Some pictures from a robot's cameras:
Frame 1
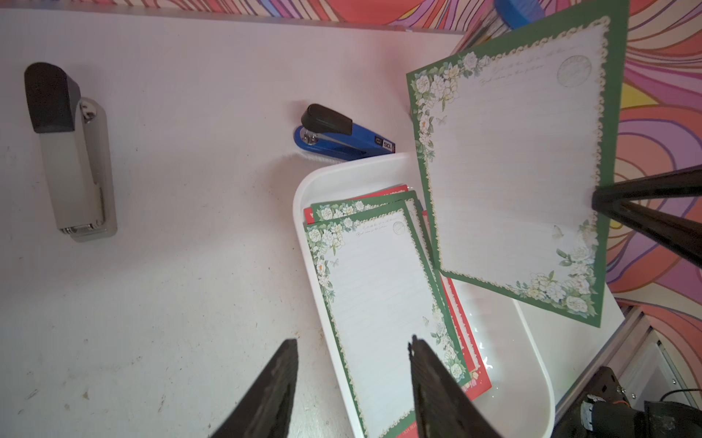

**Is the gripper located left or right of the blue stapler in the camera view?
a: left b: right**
b: right

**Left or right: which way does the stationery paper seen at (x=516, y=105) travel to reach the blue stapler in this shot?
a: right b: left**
b: left

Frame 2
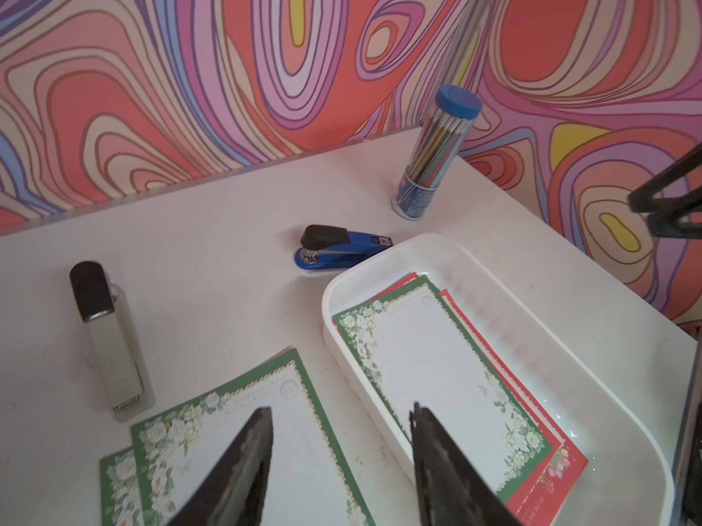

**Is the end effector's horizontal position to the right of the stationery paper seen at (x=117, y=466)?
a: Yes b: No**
a: Yes

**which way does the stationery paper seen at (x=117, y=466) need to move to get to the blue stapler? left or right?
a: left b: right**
b: right

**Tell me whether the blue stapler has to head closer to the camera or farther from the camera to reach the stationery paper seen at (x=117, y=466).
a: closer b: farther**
a: closer

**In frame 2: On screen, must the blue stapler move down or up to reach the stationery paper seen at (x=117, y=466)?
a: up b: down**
b: down

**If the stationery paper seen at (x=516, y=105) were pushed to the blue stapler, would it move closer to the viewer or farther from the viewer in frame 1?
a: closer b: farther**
b: farther

